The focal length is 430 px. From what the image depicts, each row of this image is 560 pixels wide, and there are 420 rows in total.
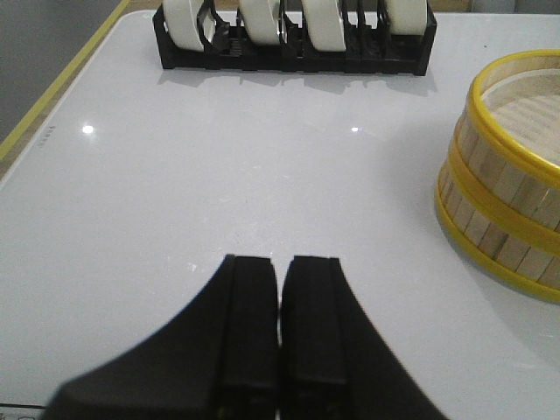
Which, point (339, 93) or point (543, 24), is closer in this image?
point (339, 93)

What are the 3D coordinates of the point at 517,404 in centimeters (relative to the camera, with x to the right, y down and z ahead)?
(17.4, 15.7, 31.7)

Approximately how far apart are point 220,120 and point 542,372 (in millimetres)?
438

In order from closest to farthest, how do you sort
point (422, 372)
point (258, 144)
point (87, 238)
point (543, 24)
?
point (422, 372), point (87, 238), point (258, 144), point (543, 24)

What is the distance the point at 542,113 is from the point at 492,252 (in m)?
0.126

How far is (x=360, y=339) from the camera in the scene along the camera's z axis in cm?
8.4

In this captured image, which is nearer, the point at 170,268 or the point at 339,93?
the point at 170,268

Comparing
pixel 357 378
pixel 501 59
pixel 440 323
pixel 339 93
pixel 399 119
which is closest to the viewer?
pixel 357 378

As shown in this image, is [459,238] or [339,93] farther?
[339,93]

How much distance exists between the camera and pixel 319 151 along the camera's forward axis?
525 millimetres

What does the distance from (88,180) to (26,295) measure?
0.147 metres

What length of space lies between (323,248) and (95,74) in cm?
46.3

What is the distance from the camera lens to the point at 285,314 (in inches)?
3.69

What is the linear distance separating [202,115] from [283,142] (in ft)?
0.408

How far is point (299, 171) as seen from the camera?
50.0cm

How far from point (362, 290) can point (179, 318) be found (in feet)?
1.056

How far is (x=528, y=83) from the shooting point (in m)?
0.387

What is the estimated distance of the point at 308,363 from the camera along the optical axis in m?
0.077

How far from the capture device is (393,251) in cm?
41.7

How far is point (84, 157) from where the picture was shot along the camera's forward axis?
1.702 ft

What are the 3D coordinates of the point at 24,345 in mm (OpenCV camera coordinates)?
(-210, 127, 354)

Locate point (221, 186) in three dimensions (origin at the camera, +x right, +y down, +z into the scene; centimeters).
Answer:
(-6.6, -0.4, 48.1)

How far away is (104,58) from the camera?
2.275 ft
